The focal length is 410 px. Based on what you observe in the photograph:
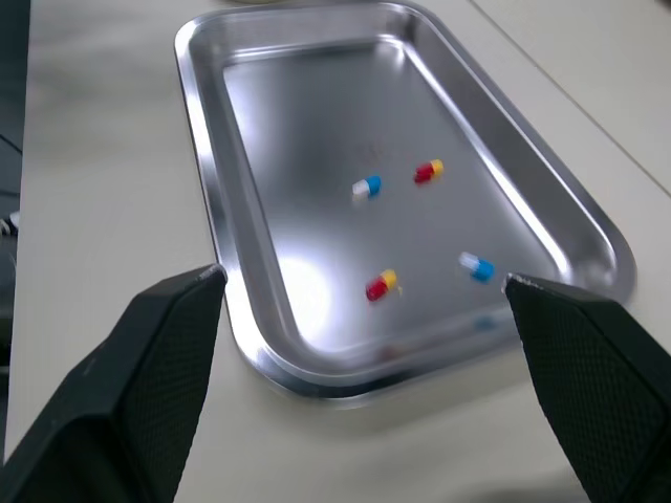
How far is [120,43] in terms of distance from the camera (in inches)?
12.38

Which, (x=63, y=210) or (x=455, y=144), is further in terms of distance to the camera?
(x=455, y=144)

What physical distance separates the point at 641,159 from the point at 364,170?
0.206 metres

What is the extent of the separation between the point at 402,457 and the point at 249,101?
24.6cm

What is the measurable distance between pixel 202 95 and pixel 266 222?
10.4cm

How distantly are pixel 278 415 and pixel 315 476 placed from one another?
0.093 ft

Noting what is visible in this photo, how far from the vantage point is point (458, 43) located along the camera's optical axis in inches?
12.46

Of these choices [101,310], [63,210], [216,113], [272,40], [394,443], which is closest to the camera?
[394,443]

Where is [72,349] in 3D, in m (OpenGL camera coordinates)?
(-0.119, -0.043, -0.187)

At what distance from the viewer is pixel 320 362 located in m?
0.187

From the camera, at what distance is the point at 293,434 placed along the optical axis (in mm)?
171

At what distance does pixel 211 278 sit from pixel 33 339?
151 millimetres

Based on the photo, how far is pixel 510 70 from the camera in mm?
335

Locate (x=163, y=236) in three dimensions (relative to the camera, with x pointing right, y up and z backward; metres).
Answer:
(-0.093, 0.011, -0.224)

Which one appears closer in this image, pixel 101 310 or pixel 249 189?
pixel 101 310

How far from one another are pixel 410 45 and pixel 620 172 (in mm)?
191

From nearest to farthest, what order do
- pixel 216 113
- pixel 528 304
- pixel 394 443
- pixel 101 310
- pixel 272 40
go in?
pixel 528 304
pixel 394 443
pixel 101 310
pixel 216 113
pixel 272 40

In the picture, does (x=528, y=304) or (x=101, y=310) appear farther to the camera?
(x=101, y=310)

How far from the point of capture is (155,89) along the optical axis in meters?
0.288

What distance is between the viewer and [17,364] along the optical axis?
0.182 metres

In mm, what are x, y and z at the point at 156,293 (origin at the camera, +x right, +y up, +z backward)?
(-32, -7, -75)

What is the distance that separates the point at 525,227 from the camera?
25.0 centimetres

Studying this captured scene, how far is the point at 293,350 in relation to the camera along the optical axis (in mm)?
187
